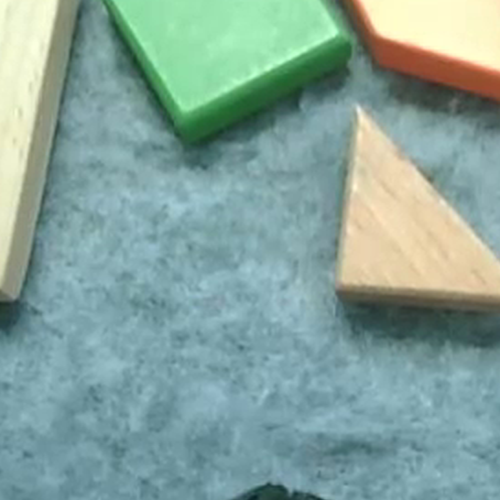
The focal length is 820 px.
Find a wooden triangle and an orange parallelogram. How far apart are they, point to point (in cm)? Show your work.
Wooden triangle: at (413, 251), depth ≈ 14.3 cm
Orange parallelogram: at (440, 22), depth ≈ 15.3 cm
Offset across the image ≈ 4.4 cm
Depth offset = 15.3 − 14.3 = 1.0 cm
Distance = √(offset across the image² + depth offset²) = √(4.4² + 1.0²) = 4.5 cm
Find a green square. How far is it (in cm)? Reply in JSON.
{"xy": [229, 28], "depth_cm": 15.3}
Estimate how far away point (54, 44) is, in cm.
15.6
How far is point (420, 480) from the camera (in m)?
0.145
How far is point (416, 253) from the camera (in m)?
0.143
